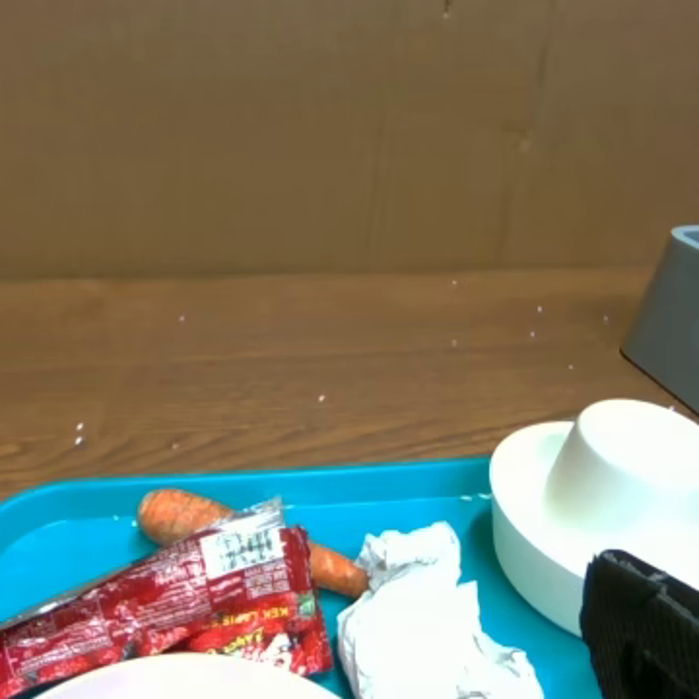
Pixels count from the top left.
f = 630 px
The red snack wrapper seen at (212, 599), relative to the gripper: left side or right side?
Left, as far as I can tell.

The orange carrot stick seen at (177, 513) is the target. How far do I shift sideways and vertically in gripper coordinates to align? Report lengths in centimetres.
It's 5.1 centimetres to the left and 13.1 centimetres down in the gripper's frame.

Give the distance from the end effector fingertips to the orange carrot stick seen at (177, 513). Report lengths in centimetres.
Close to 21.9 centimetres.

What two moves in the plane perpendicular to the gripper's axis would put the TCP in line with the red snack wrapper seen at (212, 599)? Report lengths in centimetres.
In the end effector's frame, pointing the fingers straight at the red snack wrapper seen at (212, 599) calls for a shift of 3.0 centimetres to the left and 13.7 centimetres down.

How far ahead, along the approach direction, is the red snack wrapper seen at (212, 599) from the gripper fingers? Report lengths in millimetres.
Still 121 millimetres.

